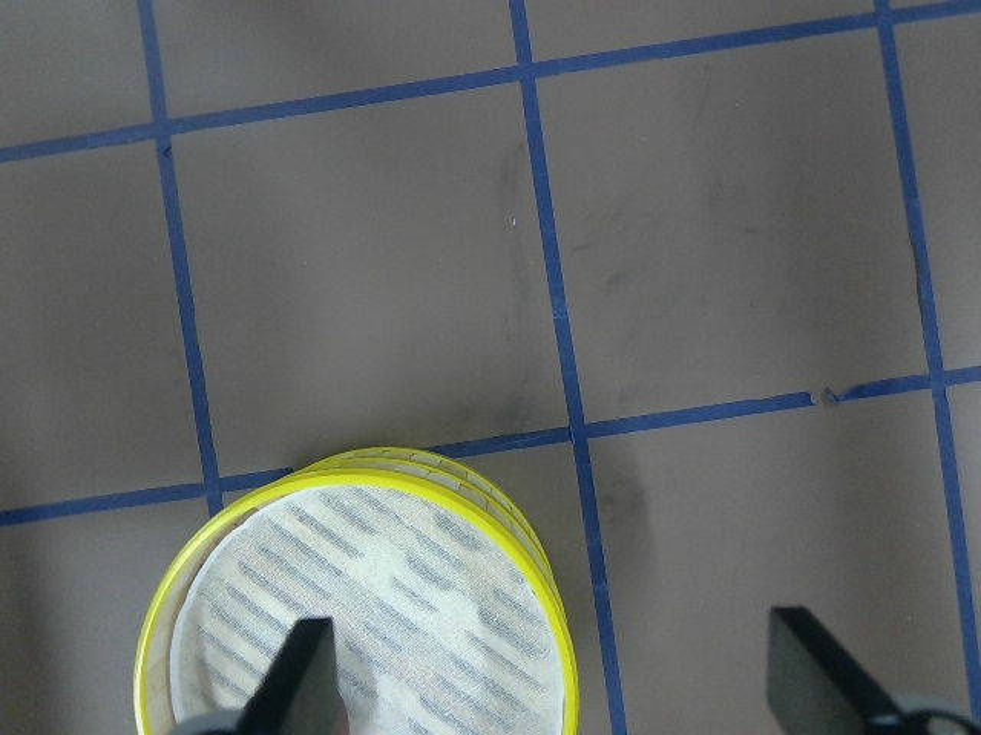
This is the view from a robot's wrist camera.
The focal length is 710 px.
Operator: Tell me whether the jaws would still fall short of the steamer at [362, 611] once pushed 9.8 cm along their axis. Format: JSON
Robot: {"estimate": true}
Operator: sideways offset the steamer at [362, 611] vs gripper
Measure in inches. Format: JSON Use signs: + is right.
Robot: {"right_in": -3.3}
